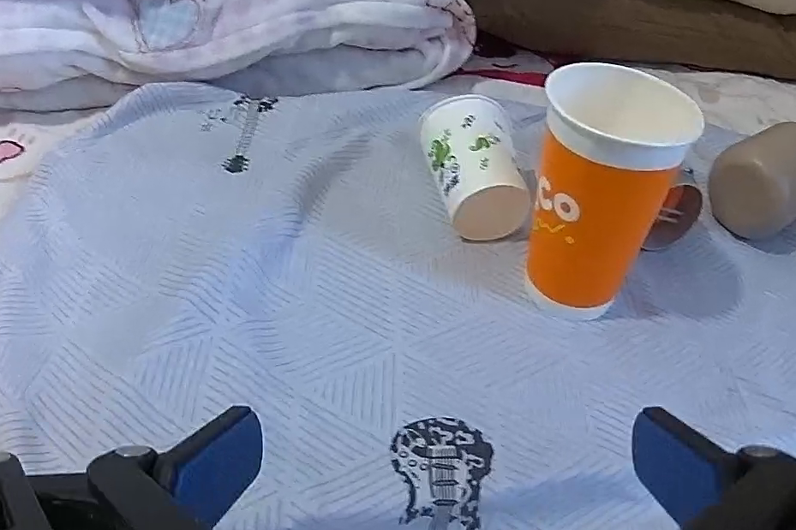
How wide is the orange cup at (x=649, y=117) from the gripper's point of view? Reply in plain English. Something like 7.0 centimeters.
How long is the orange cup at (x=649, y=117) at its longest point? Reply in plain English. About 14.8 centimeters.
